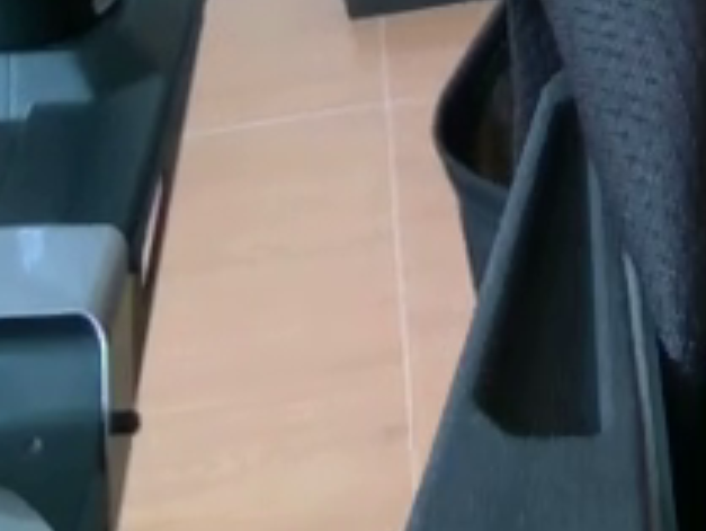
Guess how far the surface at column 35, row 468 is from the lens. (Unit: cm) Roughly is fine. The depth is 46 centimetres.
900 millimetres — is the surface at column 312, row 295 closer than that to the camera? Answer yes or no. no
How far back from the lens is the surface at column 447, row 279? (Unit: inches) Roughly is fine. Around 61 inches.
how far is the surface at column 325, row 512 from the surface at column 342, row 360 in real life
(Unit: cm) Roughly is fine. They're about 22 centimetres apart.
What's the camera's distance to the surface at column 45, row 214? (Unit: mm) Depth: 511 millimetres.
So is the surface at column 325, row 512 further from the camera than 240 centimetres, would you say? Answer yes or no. no
